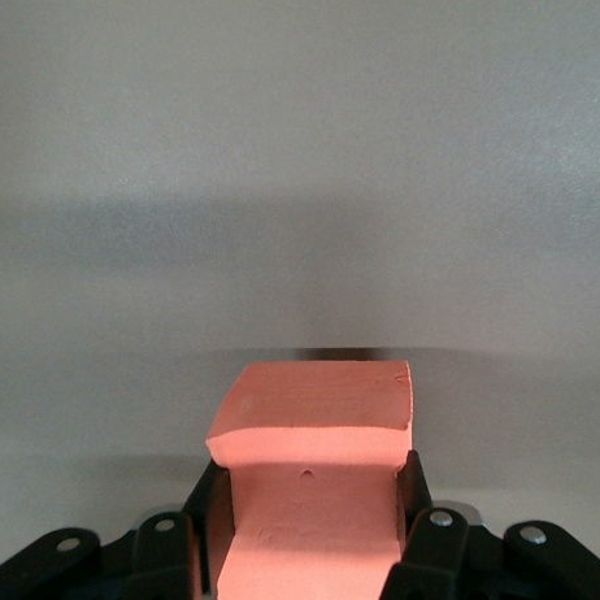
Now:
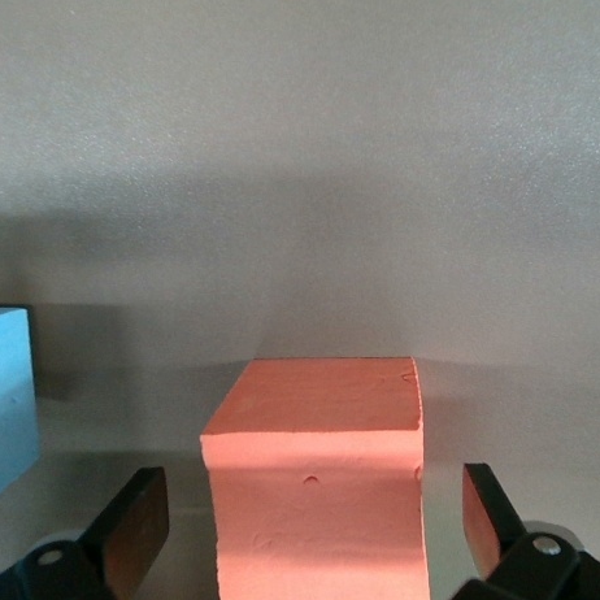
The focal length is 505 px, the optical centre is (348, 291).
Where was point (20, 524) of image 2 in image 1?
[66, 516]
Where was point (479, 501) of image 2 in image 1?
on the gripper
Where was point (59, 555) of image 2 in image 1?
on the gripper
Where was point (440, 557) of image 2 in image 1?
hidden
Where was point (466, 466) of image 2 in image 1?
on the gripper
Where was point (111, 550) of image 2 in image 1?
on the gripper
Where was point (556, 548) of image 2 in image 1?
on the gripper
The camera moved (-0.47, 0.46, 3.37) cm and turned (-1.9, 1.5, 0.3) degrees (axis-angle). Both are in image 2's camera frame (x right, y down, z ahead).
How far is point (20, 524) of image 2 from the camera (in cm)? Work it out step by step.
Same point in image 1: (66, 516)
Lens distortion: small
With the camera's turn undone = (66, 516) rotated by (1.9, -1.5, -0.3) degrees = (54, 501)
Parallax in x = 54 − 20 = 34 px
Pixels from centre = 54 − 348 = -294 px
Depth = (focal length × move right − pixels from centre × move ahead) / parallax = (505 × (-0.47) − (-294) × 3.37) / 34 = (-237.35 − (-990.78)) / 34 = 753.43 / 34 = 22.2 cm
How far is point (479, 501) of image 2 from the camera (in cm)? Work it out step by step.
Same point in image 1: it moves with the camera, so can't triangulate
Estimated depth ≈ 12.7 cm
